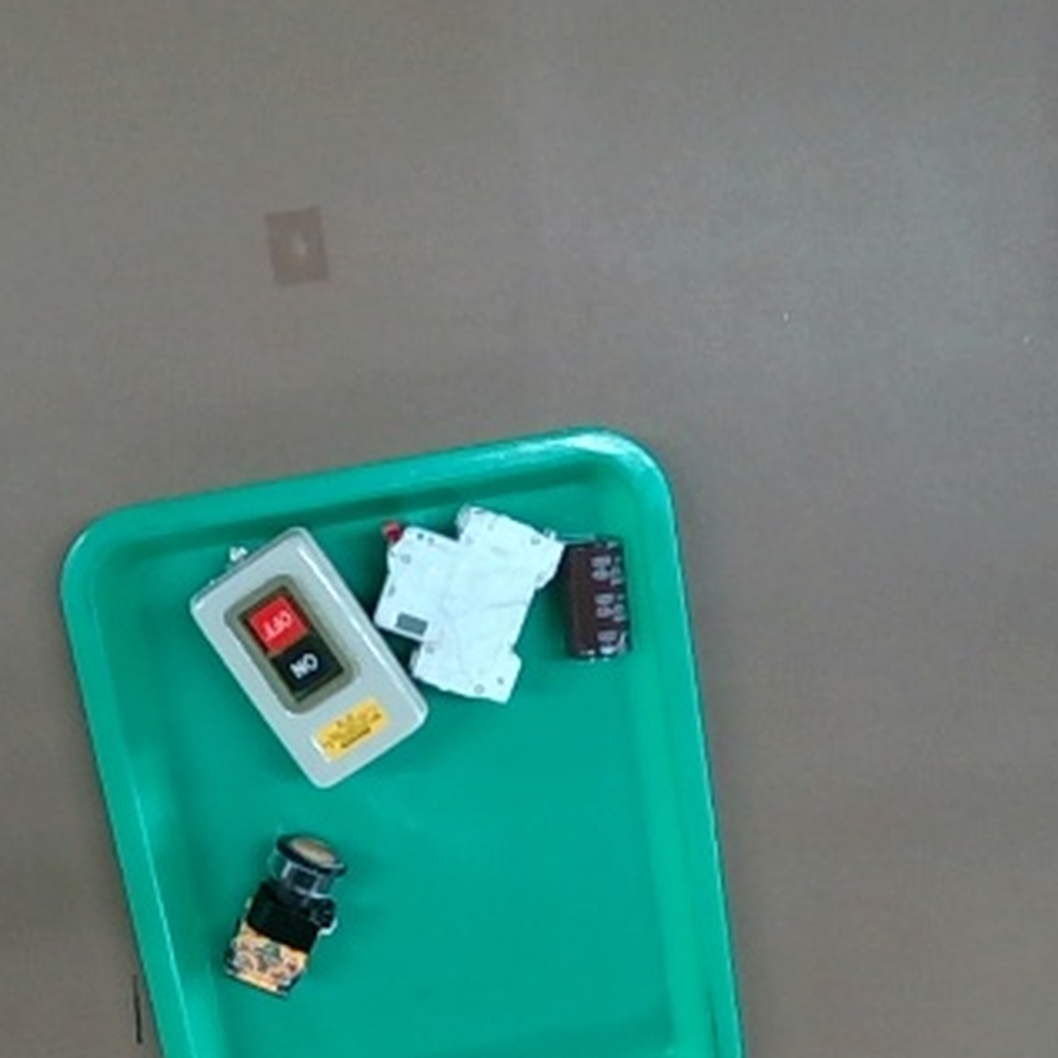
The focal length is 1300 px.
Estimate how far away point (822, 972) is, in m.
0.63
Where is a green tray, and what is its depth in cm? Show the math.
Location: (522, 996)
Edges: (121, 872), (706, 765)
Size in pixels = sqrt((706 - 121)**2 + (872 - 765)**2) = 595 px
True size ~ 26.8 cm
Depth = focal length * true size / size in pixels = 1300 * 26.8 / 595 = 58.6 cm
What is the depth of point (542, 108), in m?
0.55
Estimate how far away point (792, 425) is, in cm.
57.9
